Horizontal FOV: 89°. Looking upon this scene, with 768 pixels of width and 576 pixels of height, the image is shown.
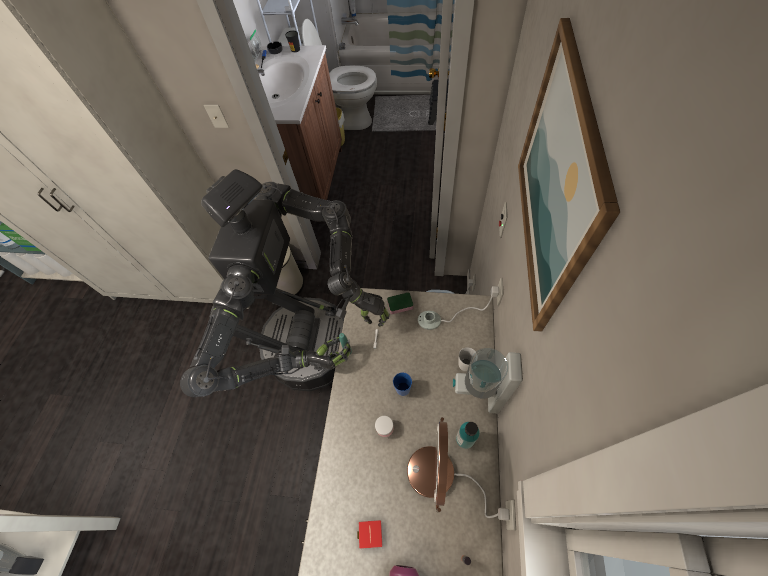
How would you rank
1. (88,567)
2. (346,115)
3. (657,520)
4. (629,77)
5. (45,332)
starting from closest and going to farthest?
(657,520) < (629,77) < (88,567) < (45,332) < (346,115)

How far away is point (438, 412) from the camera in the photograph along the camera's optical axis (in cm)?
135.0

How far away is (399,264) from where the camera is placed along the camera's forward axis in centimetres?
272.2

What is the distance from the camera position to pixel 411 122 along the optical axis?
3499mm

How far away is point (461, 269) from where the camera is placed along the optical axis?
8.460 ft

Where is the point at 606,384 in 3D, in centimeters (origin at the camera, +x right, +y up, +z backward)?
(31.6, -13.7, -55.4)

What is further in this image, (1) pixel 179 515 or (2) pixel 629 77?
(1) pixel 179 515

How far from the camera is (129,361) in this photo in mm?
2481

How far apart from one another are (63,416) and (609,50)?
305.7cm

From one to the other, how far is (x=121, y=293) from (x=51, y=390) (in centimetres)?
69.9

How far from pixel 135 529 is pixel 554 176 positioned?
97.76 inches

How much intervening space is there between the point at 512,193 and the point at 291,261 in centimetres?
151.2

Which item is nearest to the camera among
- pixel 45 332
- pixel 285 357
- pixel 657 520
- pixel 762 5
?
pixel 762 5

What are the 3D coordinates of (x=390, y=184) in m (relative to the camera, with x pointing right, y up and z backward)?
(0.052, 0.829, -3.128)

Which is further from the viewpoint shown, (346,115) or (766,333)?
(346,115)

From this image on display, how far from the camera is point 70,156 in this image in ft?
5.076

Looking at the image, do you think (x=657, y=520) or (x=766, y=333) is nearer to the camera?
(x=766, y=333)

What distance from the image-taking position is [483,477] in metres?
1.238

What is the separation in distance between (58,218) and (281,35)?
211.8cm

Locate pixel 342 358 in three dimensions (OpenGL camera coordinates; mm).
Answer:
(-146, -249, -1377)

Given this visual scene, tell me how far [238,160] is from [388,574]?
6.075 feet

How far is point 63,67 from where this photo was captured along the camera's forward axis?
1239 mm

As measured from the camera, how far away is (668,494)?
1.240 feet
